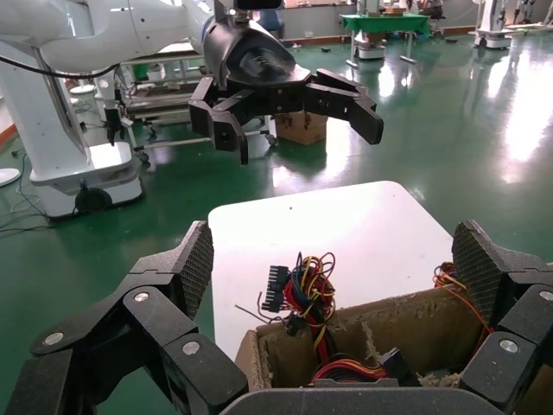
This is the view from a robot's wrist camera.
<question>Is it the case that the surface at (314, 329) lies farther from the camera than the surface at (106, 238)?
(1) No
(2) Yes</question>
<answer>(1) No</answer>
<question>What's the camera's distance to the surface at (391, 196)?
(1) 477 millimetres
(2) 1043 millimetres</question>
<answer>(2) 1043 millimetres</answer>
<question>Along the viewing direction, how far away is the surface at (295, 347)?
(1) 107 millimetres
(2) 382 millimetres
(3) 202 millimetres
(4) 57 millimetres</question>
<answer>(2) 382 millimetres</answer>
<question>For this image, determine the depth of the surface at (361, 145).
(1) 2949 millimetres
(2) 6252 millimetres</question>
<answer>(1) 2949 millimetres</answer>
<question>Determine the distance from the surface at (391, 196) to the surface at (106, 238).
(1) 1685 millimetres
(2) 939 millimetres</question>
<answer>(1) 1685 millimetres</answer>
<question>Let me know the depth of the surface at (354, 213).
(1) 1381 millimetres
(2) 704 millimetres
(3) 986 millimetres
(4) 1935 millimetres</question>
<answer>(3) 986 millimetres</answer>
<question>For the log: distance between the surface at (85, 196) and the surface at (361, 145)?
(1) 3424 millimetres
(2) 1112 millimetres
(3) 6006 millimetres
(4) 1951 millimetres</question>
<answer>(4) 1951 millimetres</answer>
